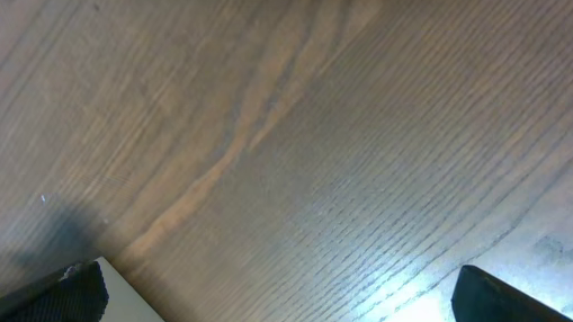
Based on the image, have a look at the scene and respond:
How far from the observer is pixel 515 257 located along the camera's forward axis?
9.79 inches

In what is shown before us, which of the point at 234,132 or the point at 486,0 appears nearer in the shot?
the point at 486,0

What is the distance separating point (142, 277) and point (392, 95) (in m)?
0.262

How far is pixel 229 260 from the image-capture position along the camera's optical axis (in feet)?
0.985

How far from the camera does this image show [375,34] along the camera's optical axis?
247 millimetres

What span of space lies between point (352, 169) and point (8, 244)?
0.351 m

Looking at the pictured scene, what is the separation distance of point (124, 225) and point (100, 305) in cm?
24.3

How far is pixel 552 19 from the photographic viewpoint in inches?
8.76

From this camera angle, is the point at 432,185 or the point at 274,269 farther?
the point at 274,269

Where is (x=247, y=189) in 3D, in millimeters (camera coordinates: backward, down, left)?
(-287, 23, 31)

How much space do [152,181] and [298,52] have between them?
16.2cm

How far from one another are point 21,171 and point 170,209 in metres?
0.162

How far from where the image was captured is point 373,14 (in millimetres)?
245

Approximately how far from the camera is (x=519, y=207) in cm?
24.3

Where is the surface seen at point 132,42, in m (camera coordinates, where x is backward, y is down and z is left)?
(-0.290, -0.096, 0.125)

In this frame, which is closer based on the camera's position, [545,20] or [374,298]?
[545,20]

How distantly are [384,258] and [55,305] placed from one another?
0.758ft

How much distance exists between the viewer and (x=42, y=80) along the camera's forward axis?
12.49 inches

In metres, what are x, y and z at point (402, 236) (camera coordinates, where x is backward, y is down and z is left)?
(-0.264, 0.054, -0.083)

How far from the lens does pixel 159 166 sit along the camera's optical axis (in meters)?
0.302

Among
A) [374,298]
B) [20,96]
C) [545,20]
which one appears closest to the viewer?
[545,20]

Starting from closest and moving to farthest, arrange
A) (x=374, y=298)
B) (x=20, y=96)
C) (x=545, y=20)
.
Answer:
(x=545, y=20) → (x=374, y=298) → (x=20, y=96)

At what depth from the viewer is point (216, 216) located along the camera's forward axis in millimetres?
297
